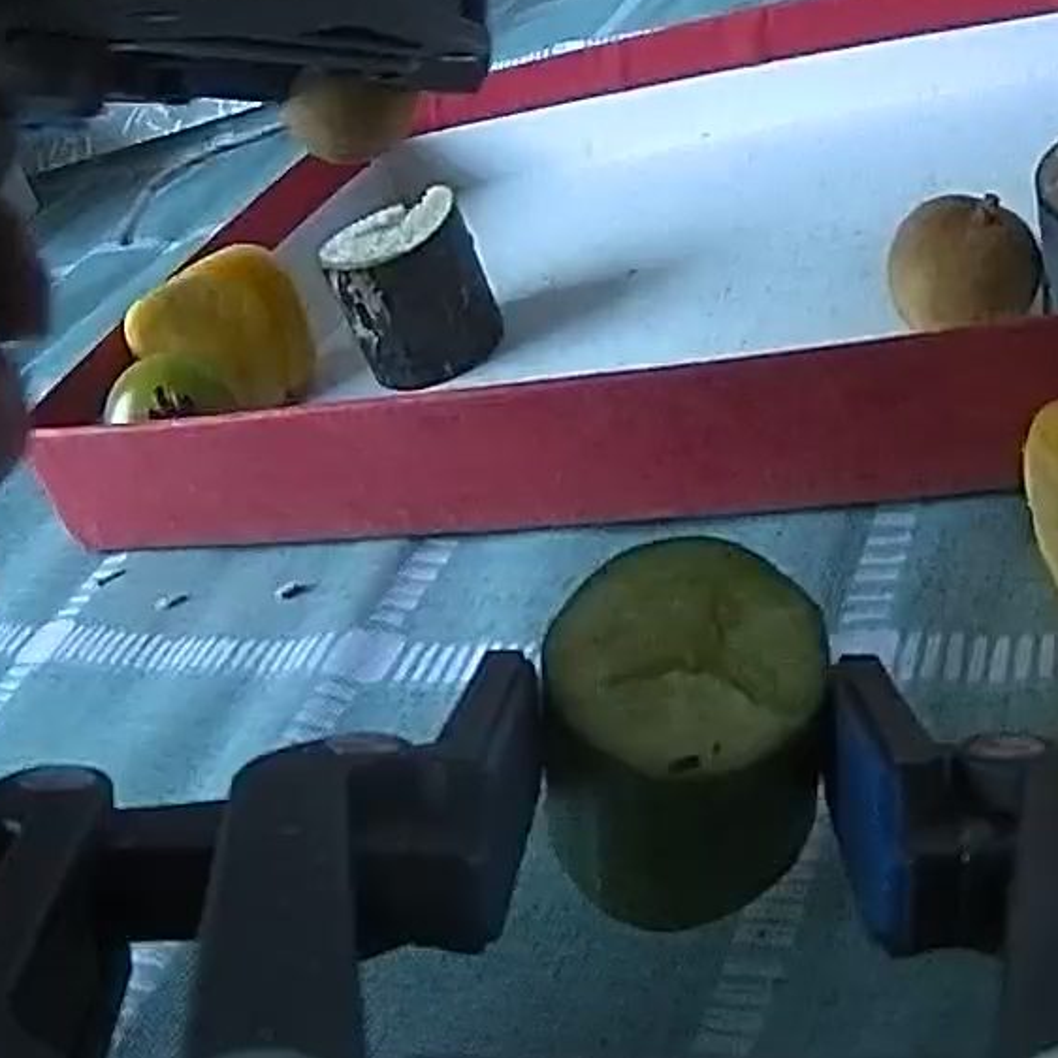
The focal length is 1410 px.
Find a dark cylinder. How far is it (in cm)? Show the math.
Pixel: (413, 292)
Opposite edges: (345, 324), (482, 266)
Size in the image = √((482 - 345)² + (324 - 266)²) = 149 px
Real size ≈ 3.4 cm
Distance from the camera = focal length · real size / size in the image = 1410 · 3.4 / 149 = 32.2 cm
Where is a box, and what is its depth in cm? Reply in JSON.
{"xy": [823, 443], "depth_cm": 22.7}
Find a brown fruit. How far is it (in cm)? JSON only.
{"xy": [959, 262], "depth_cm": 25.4}
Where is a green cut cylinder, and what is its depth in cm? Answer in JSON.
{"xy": [682, 744], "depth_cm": 12.4}
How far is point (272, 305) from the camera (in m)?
0.329
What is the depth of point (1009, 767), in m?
0.095
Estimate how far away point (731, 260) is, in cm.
33.0
